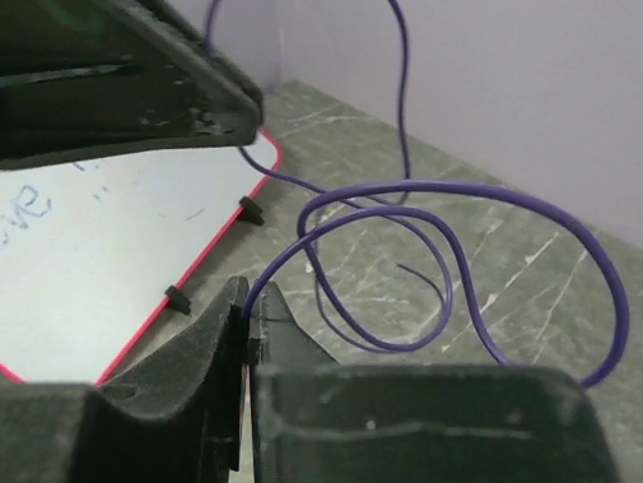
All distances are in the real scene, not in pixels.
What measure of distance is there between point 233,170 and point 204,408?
651mm

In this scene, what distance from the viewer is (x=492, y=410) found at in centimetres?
3.4

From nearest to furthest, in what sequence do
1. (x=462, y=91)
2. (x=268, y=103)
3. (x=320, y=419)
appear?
1. (x=320, y=419)
2. (x=462, y=91)
3. (x=268, y=103)

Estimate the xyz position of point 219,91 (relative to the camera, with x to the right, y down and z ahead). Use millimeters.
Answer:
(-28, -40, 145)

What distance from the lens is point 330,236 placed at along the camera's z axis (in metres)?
0.701

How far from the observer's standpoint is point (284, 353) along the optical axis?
3.63 inches

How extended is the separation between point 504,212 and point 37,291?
1.812 feet

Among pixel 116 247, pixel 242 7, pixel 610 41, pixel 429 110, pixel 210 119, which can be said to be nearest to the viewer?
pixel 210 119

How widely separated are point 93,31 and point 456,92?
0.643 metres

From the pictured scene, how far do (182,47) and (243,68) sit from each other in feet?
2.647

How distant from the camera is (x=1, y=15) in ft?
0.419

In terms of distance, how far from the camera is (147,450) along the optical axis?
0.047 meters

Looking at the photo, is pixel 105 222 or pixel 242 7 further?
pixel 242 7

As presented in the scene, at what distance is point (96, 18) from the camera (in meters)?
0.130

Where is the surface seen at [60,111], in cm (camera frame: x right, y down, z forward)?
(-7.1, -3.5, 14.4)

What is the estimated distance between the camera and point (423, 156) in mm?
786

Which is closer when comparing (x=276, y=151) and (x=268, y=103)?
(x=276, y=151)

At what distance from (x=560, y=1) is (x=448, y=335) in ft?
1.161

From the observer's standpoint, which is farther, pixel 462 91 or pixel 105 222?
pixel 462 91

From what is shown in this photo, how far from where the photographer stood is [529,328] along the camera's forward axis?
59.6cm

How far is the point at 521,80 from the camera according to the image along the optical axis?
0.643 m

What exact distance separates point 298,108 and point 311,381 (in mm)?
881

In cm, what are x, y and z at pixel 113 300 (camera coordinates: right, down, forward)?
(-23.1, 6.5, 59.6)
